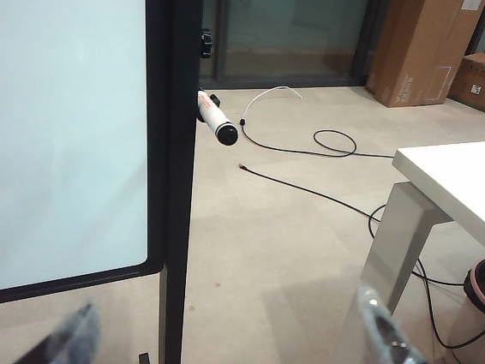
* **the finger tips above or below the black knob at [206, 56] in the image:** below
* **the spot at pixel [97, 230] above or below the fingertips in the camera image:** above
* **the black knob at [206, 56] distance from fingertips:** 23.3 cm
